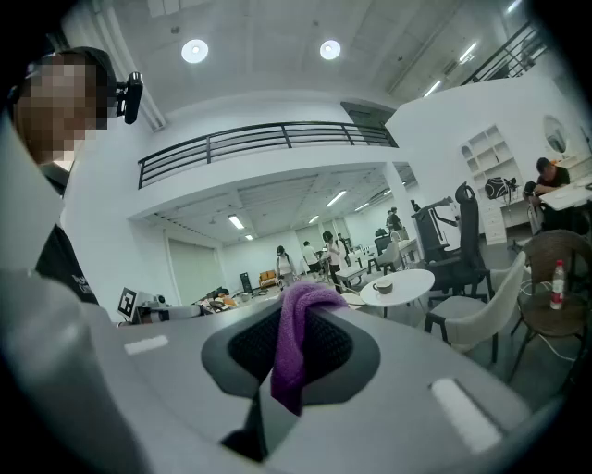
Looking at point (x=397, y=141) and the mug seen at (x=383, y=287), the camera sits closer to the mug seen at (x=383, y=287).
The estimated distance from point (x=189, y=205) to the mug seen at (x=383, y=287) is 3.46 m.
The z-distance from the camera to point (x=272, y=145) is 2.47 m.
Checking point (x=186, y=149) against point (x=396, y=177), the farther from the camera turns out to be point (x=396, y=177).
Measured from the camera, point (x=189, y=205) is 2.58 m away.
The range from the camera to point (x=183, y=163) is 2.11 m.
